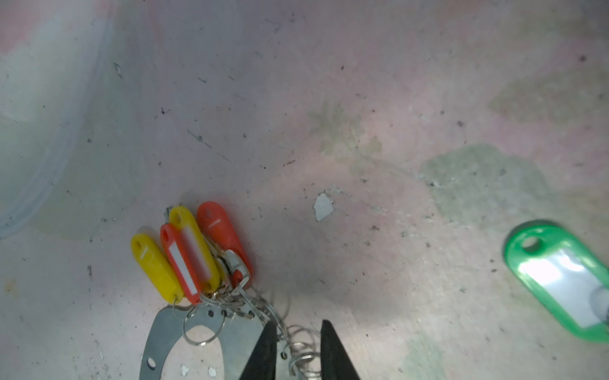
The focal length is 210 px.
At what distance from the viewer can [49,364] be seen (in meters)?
0.20

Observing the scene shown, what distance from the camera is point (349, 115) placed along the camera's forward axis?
94 millimetres

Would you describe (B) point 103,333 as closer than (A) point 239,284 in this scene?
No

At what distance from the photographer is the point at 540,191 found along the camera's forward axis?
8.1 cm

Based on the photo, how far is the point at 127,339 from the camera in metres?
0.16

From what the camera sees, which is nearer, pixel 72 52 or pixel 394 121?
pixel 394 121

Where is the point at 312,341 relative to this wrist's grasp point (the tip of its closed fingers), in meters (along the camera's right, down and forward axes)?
(0.010, 0.017, 0.023)

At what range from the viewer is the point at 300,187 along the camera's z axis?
0.10m

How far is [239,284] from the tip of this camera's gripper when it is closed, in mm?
40

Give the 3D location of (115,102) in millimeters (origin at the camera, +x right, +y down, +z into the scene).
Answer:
(-106, -58, 126)

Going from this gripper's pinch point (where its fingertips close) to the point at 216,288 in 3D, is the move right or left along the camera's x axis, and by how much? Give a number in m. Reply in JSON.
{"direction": "left", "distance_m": 0.043}

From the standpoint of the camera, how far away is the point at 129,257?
14.4cm

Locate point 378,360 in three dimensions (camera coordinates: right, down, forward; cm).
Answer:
(4.2, 7.3, 10.9)

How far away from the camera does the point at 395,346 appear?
4.15 inches

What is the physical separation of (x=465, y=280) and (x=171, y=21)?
18.1 centimetres

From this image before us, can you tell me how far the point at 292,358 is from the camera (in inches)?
4.76

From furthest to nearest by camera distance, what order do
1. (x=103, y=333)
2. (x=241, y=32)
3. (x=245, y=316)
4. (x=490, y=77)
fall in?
(x=103, y=333)
(x=245, y=316)
(x=241, y=32)
(x=490, y=77)

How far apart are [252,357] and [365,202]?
0.07 metres

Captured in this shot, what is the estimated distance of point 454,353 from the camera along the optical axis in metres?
0.10

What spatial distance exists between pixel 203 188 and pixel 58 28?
0.13m

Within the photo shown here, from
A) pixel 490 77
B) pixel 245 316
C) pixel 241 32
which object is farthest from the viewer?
pixel 245 316

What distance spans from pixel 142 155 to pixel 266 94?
8.4 centimetres

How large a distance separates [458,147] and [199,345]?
0.17m

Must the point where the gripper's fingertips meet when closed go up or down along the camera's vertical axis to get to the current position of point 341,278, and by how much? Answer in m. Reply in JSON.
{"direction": "up", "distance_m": 0.018}

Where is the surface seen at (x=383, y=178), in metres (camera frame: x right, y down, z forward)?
(0.039, -0.012, 0.094)

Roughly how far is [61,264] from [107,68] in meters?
0.14

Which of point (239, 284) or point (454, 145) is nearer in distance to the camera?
point (454, 145)
